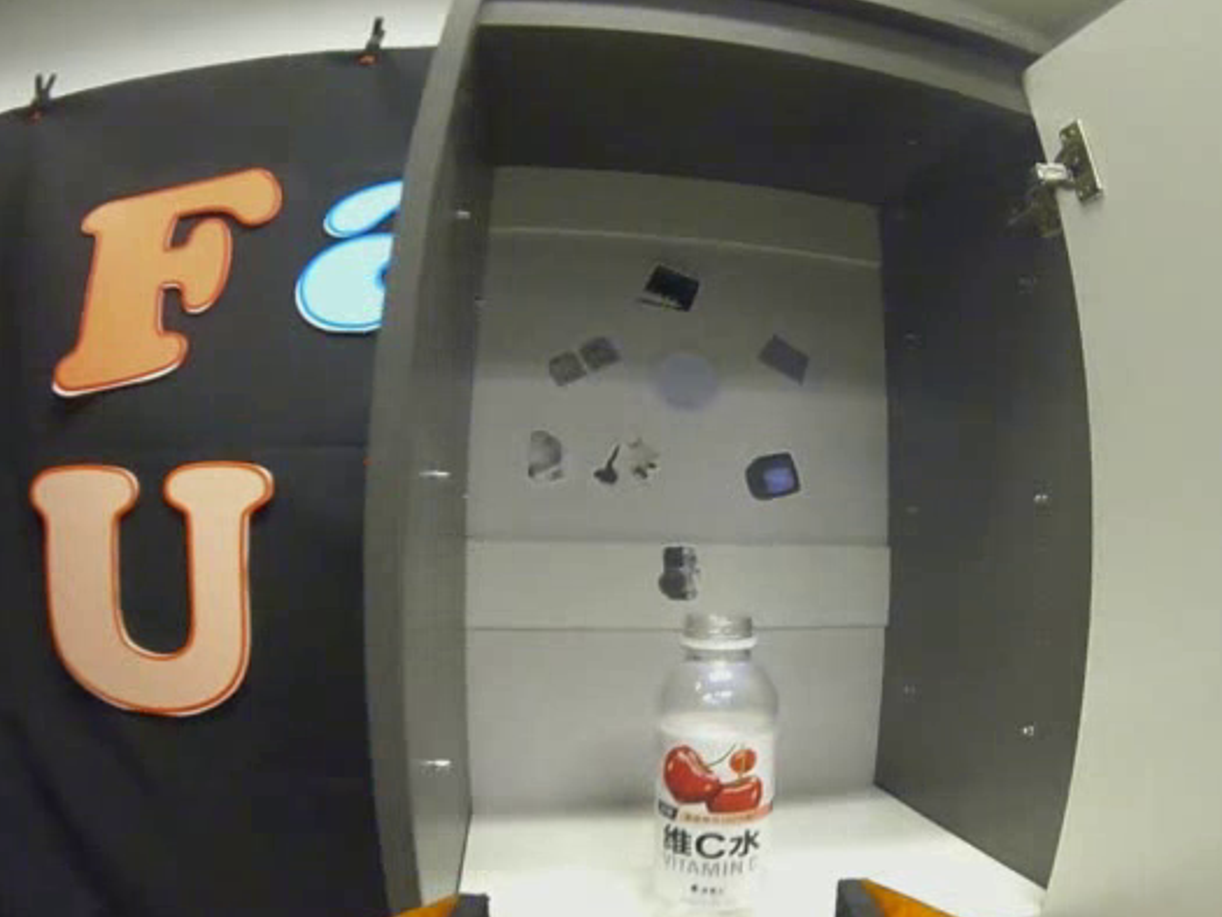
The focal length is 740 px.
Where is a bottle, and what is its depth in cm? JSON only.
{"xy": [718, 690], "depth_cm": 36.9}
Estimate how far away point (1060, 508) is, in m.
0.41
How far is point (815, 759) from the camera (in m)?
0.64
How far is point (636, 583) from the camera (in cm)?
61.5
